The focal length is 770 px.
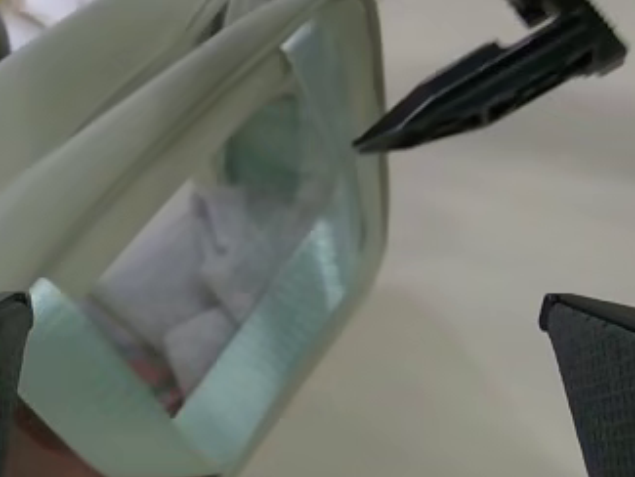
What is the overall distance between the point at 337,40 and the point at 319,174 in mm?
48

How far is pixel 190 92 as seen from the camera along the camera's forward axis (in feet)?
0.694

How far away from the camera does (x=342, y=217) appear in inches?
11.64

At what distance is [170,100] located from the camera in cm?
20.7

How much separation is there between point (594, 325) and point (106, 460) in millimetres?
134

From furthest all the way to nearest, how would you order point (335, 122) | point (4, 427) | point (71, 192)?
point (335, 122) → point (71, 192) → point (4, 427)

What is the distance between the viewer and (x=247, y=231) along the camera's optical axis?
288mm

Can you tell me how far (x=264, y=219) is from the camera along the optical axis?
0.947 feet

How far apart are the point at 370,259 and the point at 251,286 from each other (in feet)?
0.242

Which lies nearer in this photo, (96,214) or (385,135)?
(96,214)

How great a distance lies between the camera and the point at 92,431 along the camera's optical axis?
18.2 centimetres

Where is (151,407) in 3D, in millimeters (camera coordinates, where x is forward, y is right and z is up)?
(190, -42, -42)

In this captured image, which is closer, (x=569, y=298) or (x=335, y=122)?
(x=569, y=298)

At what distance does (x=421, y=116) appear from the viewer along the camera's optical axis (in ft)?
0.864

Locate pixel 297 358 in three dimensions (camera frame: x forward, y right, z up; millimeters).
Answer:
(285, -8, -44)

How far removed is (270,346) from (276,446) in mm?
50

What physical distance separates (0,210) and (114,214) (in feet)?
0.090

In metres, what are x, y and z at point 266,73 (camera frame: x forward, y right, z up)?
(0.236, -0.016, 0.050)

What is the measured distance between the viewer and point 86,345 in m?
0.175

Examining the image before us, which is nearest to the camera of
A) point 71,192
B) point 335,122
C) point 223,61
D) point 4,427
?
point 4,427

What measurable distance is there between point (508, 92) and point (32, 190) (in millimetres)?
153

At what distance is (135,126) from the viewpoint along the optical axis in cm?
19.7
